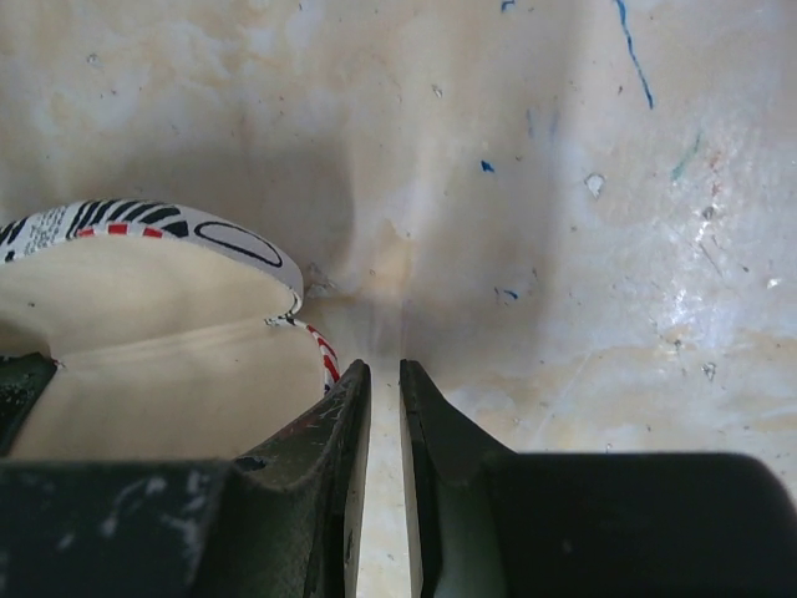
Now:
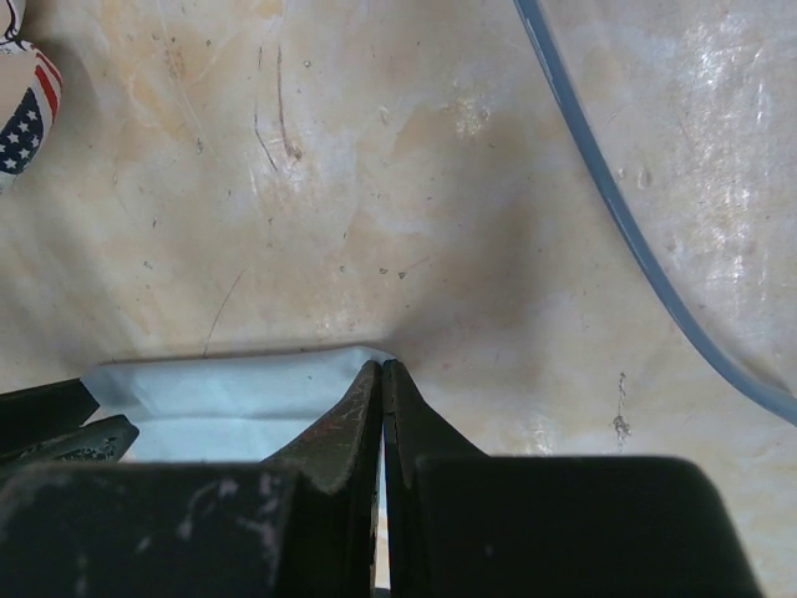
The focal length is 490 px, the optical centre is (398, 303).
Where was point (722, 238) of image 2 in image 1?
out of view
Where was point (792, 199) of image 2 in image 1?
out of view
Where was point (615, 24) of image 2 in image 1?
out of view
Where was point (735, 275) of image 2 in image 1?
out of view
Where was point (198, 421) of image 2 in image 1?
out of view
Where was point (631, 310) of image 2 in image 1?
out of view
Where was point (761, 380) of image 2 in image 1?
out of view
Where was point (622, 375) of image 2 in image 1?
out of view
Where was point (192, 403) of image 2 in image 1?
out of view
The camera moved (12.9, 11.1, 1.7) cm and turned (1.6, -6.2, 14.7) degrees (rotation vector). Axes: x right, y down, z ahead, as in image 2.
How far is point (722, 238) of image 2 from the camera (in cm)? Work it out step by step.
In image 1: out of view, so can't triangulate
Depth ≈ 10.9 cm
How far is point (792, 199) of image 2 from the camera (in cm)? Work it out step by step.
In image 1: out of view, so can't triangulate
Depth ≈ 10.2 cm
